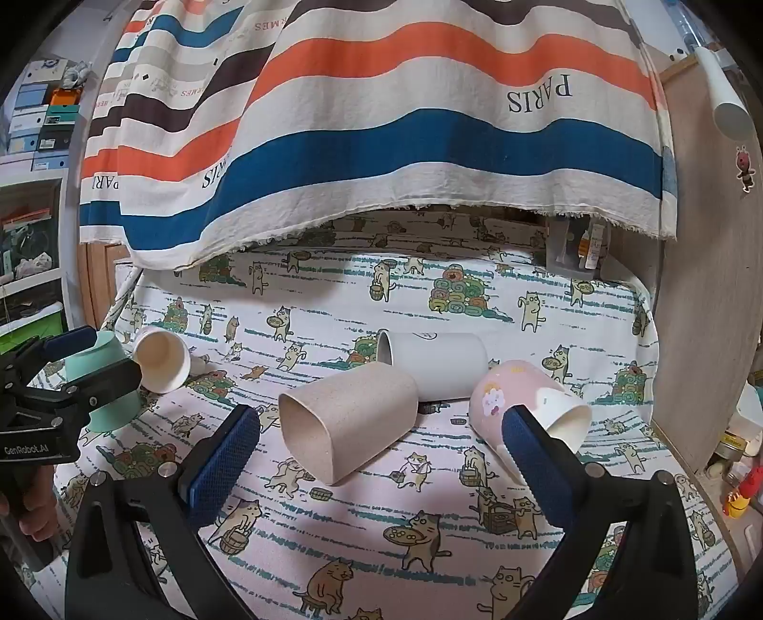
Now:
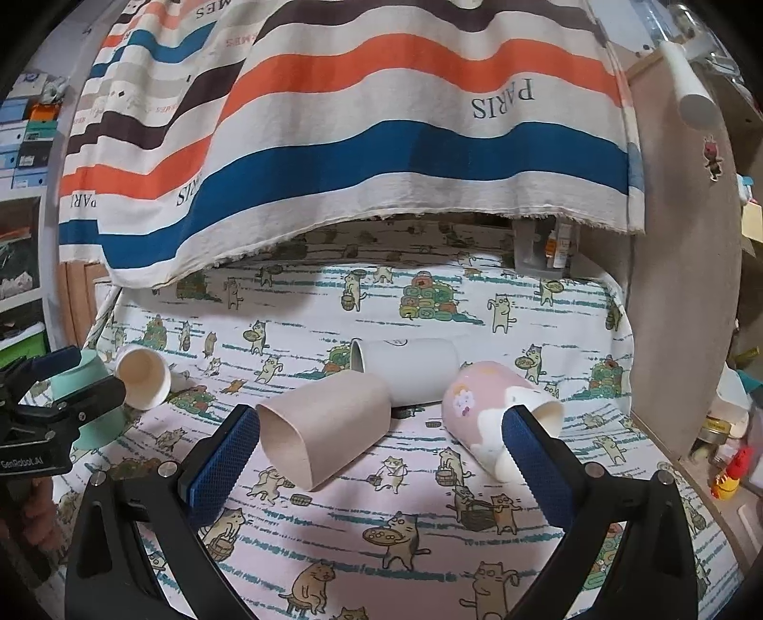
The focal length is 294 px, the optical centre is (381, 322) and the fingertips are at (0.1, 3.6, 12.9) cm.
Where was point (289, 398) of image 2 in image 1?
[313, 388]
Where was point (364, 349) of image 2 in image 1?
[392, 341]
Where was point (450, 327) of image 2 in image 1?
[480, 323]
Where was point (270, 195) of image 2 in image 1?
[300, 179]
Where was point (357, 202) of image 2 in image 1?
[391, 190]
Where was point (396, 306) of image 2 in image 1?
[425, 299]
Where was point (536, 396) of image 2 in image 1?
[567, 399]
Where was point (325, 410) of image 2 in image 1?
[350, 401]
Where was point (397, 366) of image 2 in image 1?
[425, 360]
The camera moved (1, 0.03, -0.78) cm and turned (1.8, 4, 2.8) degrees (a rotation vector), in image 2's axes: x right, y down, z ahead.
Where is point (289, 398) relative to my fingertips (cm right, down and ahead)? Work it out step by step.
In image 1: (313, 388)
Lens distortion: small
Without the rotation = (313, 388) rotated by (-1.8, -4, -2.8) degrees = (294, 403)
Parallax in x = 294 - 289 = 5 px, too small to triangulate
Depth ≈ 20.8 cm
Right of the camera ≈ -6.9 cm
Down from the camera ≈ 5.8 cm
Offset = (right, down, depth) - fingertips = (-6.9, 5.8, 20.8) - (0.1, 3.6, 12.9) = (-7.0, 2.2, 7.9) cm
If I closed now, would that point be between the fingertips? no
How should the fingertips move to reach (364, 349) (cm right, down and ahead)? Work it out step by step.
In image 1: (392, 341)
Lens distortion: small
Without the rotation = (392, 341) rotated by (-1.8, -4, -2.8) degrees = (373, 350)
Parallax in x = 373 - 364 = 9 px, too small to triangulate
Depth ≈ 29.6 cm
Right of the camera = (x - centre x) · depth / focal length = (364 - 381) · 29.6 / 294 = -1.7 cm
Down from the camera = (y - centre y) · depth / focal length = (349 - 322) · 29.6 / 294 = 2.7 cm
Offset = (right, down, depth) - fingertips = (-1.7, 2.7, 29.6) - (0.1, 3.6, 12.9) = (-1.8, -0.9, 16.7) cm
If I closed now, would that point be between the fingertips? no
